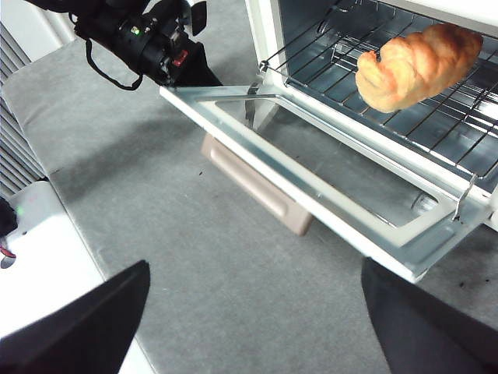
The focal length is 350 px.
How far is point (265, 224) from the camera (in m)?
0.387
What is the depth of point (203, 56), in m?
0.415
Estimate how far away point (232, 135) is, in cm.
32.9
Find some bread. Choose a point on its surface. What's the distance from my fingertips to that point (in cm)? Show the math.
Where the fingertips would meet: at (257, 270), depth ~ 12.3 cm
Bread: at (416, 64), depth ~ 29.7 cm
Forward = object depth - fingertip depth = 29.7 - 12.3 = 17.4 cm
Right of the fingertips ~ 13.5 cm
Down from the fingertips ~ -13.2 cm
Straight-line distance = sqrt(forward**2 + right**2 + down**2) = sqrt(17.4**2 + 13.5**2 + (-13.2)**2) = 25.7 cm
